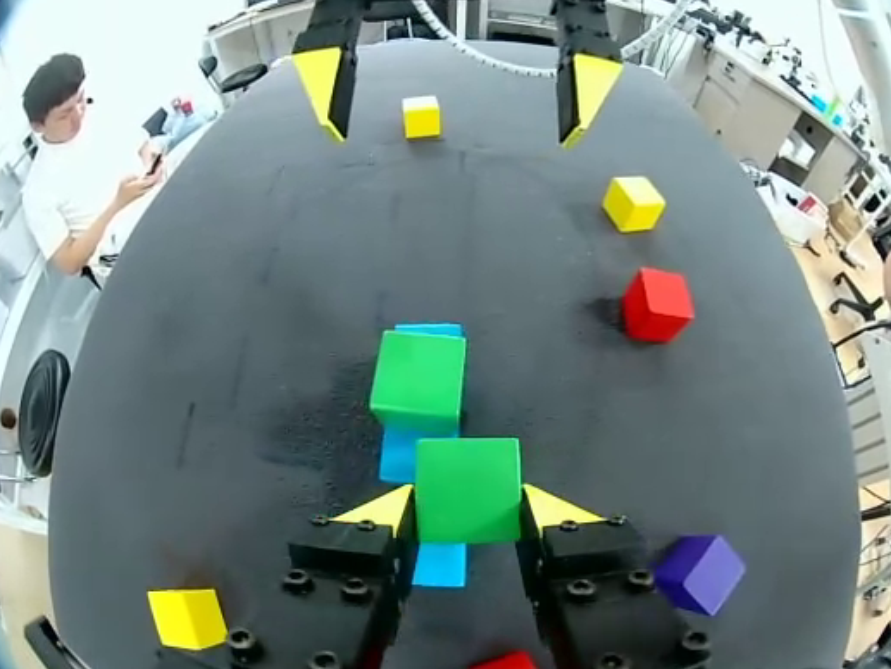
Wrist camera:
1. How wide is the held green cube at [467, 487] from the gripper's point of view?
32 millimeters
